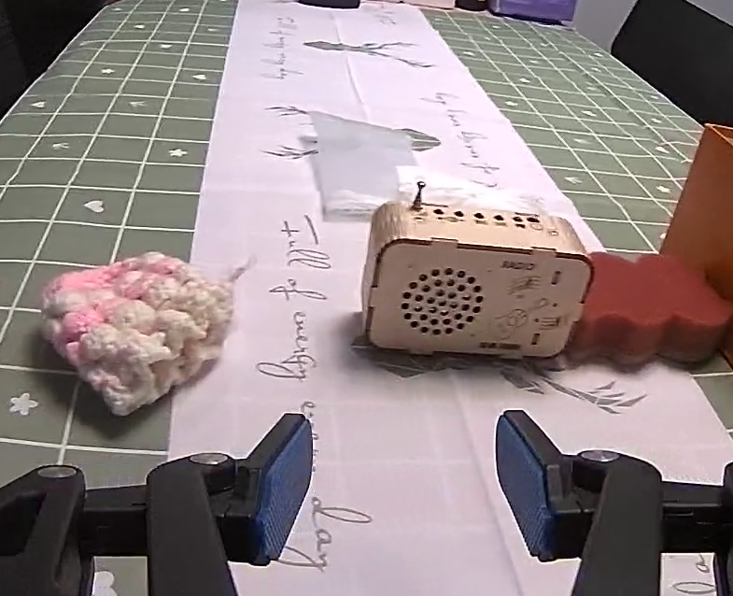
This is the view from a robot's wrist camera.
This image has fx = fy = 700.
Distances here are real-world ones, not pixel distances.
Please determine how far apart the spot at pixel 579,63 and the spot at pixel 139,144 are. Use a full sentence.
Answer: The 3D distance between the spot at pixel 579,63 and the spot at pixel 139,144 comes to 678 millimetres.
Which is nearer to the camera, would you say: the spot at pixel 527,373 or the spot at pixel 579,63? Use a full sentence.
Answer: Between the spot at pixel 527,373 and the spot at pixel 579,63, the lens is nearest to the spot at pixel 527,373.
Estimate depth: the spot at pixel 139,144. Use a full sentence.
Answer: The camera depth at the spot at pixel 139,144 is 540 millimetres.
